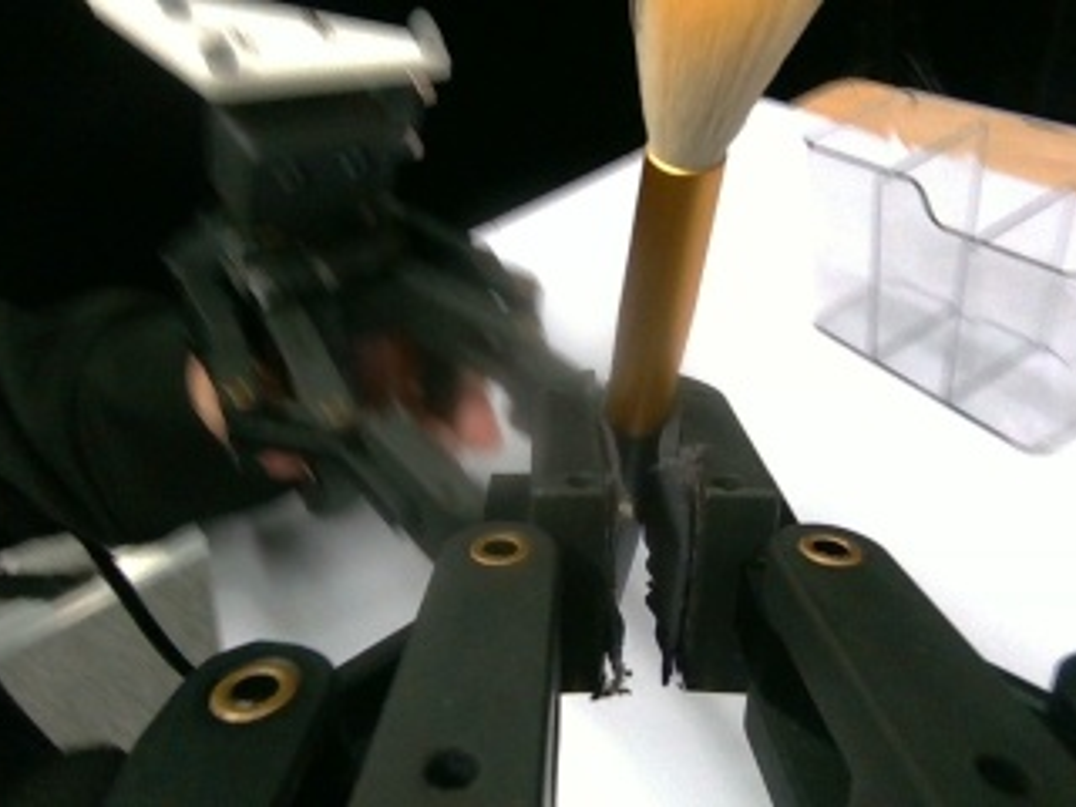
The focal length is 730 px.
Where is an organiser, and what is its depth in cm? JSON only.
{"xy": [1010, 260], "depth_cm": 25.0}
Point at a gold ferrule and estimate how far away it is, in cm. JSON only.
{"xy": [677, 200], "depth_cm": 7.5}
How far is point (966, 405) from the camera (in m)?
0.306
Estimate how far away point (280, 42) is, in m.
0.187
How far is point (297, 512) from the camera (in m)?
0.374
